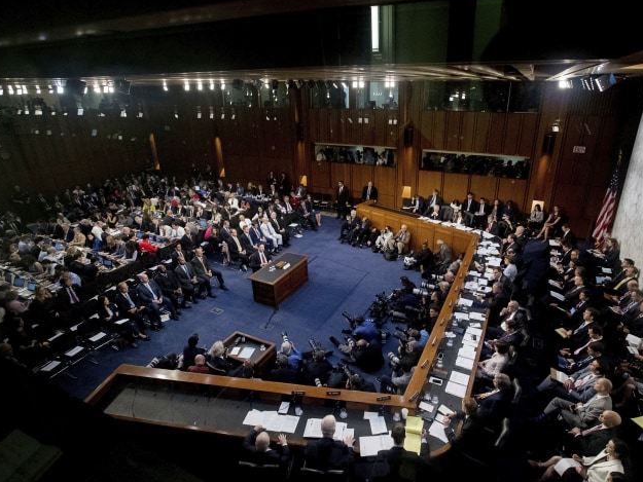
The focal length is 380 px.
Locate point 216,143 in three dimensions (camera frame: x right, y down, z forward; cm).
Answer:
(-469, -442, 1759)

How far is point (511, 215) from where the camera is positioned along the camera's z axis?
11897 mm

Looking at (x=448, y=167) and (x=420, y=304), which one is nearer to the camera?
(x=420, y=304)

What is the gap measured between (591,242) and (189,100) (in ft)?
54.6

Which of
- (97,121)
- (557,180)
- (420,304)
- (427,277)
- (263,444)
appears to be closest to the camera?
(263,444)

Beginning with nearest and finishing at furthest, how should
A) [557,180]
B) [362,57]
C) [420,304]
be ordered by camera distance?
[362,57] < [420,304] < [557,180]

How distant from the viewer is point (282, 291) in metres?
8.69

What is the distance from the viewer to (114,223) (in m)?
12.3

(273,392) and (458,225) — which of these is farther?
(458,225)

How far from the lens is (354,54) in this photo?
1.70 meters

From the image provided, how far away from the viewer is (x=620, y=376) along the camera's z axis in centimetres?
505

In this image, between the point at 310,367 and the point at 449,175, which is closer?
the point at 310,367

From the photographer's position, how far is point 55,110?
16.3 metres

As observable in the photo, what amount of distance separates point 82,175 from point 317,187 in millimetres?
10416

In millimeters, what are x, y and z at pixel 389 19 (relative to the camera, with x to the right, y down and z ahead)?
(290, -942, 1598)

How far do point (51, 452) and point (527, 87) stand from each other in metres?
13.3

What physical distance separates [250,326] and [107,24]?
7.11m

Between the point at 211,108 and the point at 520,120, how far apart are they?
1247cm

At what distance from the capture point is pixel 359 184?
1480 centimetres

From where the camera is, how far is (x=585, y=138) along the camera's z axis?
10.5 metres

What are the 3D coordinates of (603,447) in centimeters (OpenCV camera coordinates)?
(309, 227, 408)

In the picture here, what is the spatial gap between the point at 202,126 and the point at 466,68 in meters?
16.6

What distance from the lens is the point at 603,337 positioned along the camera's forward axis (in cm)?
601
